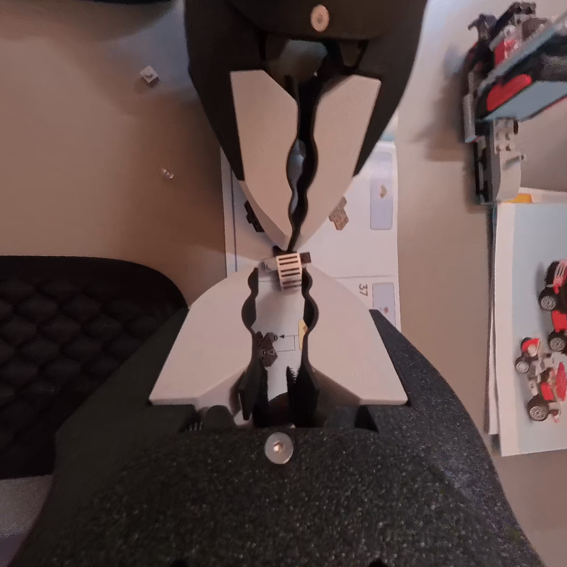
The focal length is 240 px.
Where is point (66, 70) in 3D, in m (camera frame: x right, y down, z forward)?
(-0.137, -0.134, 0.149)

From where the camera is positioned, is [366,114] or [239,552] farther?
[366,114]

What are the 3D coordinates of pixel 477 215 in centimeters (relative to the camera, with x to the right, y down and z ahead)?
(15.2, -5.4, 18.7)

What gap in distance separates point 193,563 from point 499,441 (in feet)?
0.822

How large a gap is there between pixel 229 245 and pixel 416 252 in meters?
0.140

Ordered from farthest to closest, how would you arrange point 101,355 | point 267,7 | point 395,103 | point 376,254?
point 376,254, point 101,355, point 395,103, point 267,7

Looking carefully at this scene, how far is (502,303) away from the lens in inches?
7.39

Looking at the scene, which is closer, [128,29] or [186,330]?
[186,330]

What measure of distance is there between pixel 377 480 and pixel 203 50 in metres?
0.135

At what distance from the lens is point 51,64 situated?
5.84 inches

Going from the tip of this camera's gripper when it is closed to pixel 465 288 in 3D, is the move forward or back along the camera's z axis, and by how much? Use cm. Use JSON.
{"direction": "forward", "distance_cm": 4.1}

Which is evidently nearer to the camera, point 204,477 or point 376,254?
point 204,477

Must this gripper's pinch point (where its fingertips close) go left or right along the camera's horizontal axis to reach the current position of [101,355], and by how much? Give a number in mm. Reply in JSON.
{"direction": "left", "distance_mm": 103}

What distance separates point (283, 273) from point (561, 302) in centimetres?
23.1

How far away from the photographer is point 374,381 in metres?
0.068

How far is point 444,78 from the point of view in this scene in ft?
0.596

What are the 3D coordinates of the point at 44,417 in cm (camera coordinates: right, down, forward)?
(-13.4, 7.5, 13.3)

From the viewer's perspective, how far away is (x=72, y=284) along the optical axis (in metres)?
0.134

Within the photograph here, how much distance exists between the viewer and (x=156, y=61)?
15.6 cm

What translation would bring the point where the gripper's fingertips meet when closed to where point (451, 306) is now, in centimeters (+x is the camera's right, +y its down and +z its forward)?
(13.2, 2.6, 4.0)

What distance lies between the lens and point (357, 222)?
6.87 inches

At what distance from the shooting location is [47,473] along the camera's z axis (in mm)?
134

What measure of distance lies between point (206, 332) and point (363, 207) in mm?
145

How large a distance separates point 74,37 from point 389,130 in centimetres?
21.5

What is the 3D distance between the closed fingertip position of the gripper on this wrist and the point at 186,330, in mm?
73

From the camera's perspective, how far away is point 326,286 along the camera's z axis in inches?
4.29

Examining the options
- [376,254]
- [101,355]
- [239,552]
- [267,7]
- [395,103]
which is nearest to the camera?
[239,552]
